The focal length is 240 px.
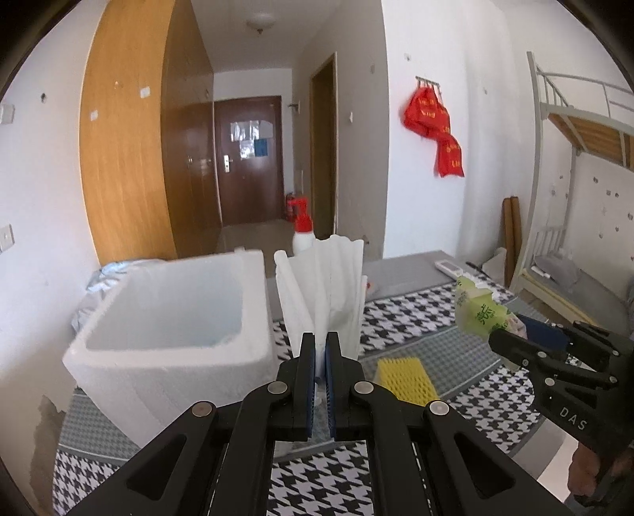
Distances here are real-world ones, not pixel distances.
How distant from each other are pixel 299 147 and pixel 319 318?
11.239ft

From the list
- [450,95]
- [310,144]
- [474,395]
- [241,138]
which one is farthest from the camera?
[241,138]

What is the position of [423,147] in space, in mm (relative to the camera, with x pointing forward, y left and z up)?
(1277, -658, 810)

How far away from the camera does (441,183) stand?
1.429 m

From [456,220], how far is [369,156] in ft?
2.656

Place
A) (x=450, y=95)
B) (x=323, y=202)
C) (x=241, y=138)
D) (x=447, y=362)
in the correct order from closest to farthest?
(x=447, y=362)
(x=450, y=95)
(x=323, y=202)
(x=241, y=138)

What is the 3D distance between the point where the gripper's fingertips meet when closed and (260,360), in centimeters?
3.6

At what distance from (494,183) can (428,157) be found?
0.831 metres

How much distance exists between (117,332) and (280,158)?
3.779 meters

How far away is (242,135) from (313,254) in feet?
12.391

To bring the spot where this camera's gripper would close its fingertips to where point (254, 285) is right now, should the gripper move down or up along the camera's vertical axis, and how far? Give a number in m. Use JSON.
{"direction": "up", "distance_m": 0.027}

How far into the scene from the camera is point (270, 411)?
0.216 feet

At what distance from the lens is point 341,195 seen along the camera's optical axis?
202.3cm

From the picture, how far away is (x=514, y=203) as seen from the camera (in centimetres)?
168.5

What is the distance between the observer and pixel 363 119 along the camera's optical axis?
1.400m

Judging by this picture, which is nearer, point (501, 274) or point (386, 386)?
point (386, 386)

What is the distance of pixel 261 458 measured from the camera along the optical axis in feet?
0.151

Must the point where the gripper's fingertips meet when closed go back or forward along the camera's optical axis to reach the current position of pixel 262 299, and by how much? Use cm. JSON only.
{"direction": "forward", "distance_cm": 5.3}

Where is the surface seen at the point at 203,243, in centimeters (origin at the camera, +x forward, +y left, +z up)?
(206.6, 107.2, 30.5)

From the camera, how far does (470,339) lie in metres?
0.349

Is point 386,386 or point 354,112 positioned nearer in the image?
point 386,386

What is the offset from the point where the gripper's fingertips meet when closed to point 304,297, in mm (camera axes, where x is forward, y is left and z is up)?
(15, 9, 22)

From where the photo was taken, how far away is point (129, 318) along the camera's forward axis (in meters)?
0.200

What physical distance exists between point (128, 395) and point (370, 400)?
17.1cm

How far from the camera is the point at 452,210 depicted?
1552 mm

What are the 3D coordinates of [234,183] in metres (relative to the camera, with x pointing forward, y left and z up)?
(3.392, 1.294, 1.409)

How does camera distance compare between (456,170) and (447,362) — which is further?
(456,170)
